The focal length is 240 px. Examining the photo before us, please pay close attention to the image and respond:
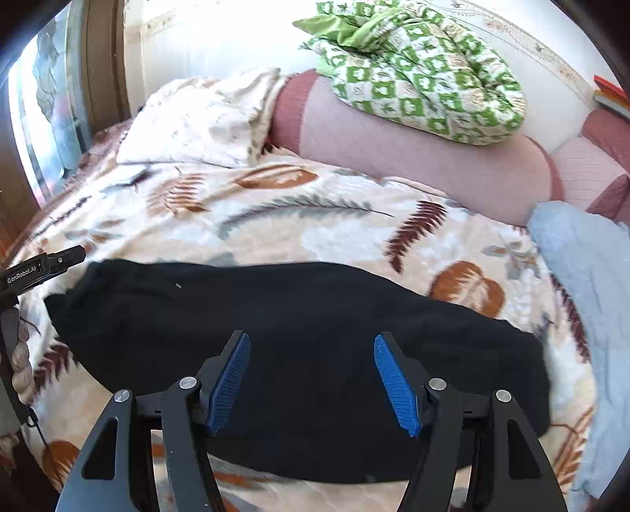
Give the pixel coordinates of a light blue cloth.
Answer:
(583, 275)

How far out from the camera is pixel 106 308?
198mm

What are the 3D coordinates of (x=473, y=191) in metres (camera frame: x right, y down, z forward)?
(0.354, -0.175, 0.423)

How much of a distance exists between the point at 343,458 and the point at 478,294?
26.8 centimetres

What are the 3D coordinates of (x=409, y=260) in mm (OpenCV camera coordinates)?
(129, -14, 300)

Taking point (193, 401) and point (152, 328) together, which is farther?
point (152, 328)

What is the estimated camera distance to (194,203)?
0.336 meters

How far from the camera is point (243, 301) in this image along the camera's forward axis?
0.733ft

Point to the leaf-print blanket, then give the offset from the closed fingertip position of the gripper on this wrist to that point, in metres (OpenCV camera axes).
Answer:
(299, 220), offset (-0.018, -0.109, 0.208)

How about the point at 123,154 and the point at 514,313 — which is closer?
the point at 514,313

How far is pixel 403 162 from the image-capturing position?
44.5 cm

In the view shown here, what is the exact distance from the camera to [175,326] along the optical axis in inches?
8.04

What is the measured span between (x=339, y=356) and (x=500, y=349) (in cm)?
16.5

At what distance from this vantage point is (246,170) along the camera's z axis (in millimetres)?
432

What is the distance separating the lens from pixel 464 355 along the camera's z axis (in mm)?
184

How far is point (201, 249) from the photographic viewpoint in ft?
0.932

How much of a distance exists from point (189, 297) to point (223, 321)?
50 millimetres

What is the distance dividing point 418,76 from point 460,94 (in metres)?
0.089
